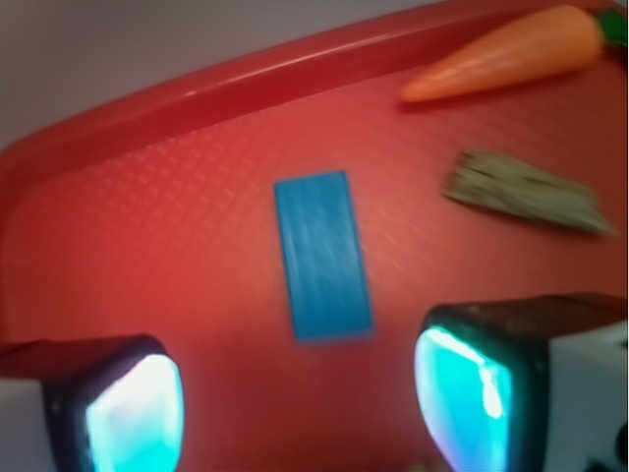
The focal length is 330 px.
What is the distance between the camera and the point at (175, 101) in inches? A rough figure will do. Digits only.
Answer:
5
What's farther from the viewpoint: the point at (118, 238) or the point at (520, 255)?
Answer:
point at (118, 238)
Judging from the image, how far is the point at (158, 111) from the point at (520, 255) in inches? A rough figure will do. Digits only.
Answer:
6
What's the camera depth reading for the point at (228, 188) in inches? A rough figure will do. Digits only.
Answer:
5
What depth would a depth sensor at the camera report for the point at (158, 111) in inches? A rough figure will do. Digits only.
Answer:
5
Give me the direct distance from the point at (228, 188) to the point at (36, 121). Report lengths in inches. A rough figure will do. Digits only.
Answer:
4
